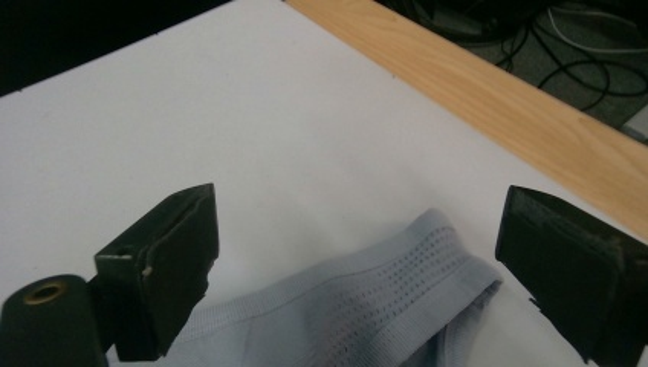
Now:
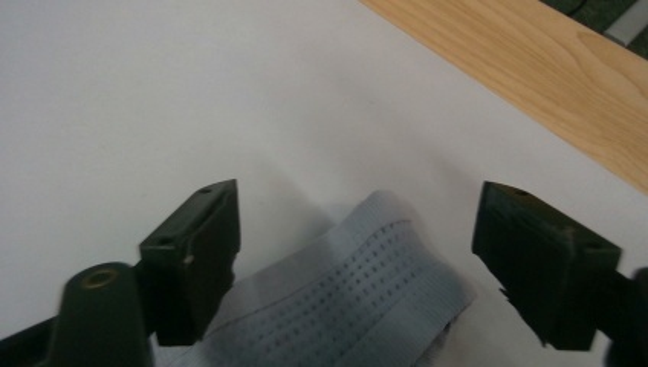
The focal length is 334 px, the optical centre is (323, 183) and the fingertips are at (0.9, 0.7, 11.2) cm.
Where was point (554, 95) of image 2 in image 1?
[561, 161]
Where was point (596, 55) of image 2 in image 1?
[594, 135]
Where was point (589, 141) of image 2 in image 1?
[591, 196]
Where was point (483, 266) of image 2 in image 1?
[510, 274]
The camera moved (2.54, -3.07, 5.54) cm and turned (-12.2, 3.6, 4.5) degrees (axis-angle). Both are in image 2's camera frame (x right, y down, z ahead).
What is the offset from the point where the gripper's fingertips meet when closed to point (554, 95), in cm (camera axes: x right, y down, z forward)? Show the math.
Match in image 1: (561, 161)
Lens distortion: small
Corrected for the turn = (561, 161) rotated by (12.2, -3.6, -4.5) degrees = (535, 72)
Shift in y = 72 - 95 = -23 px
Pixels from centre = 72 - 183 = -111 px
Depth = (focal length · move down - pixels from centre · move ahead) / shift = (334 · (-3.07) - (-111) · 5.54) / (-23) = (-1025.38 - (-614.94)) / (-23) = -410.44 / (-23) = 17.8 cm
Right of the camera ≈ 12.5 cm
Down from the camera ≈ -4.7 cm
Offset = (right, down, depth) - fingertips = (12.5, -4.7, 17.8) - (0.9, 0.7, 11.2) = (11.6, -5.4, 6.6) cm
If I closed now, would that point be between the fingertips? no
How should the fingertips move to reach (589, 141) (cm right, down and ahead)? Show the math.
Match in image 1: (591, 196)
Lens distortion: small
Corrected for the turn = (591, 196) rotated by (12.2, -3.6, -4.5) degrees = (561, 105)
Shift in y = 105 - 141 = -36 px
Pixels from centre = 105 - 183 = -78 px
Depth = (focal length · move down - pixels from centre · move ahead) / shift = (334 · (-3.07) - (-78) · 5.54) / (-36) = (-1025.38 - (-432.12)) / (-36) = -593.26 / (-36) = 16.5 cm
Right of the camera ≈ 13.3 cm
Down from the camera ≈ -2.1 cm
Offset = (right, down, depth) - fingertips = (13.3, -2.1, 16.5) - (0.9, 0.7, 11.2) = (12.4, -2.8, 5.3) cm
If I closed now, would that point be between the fingertips? no
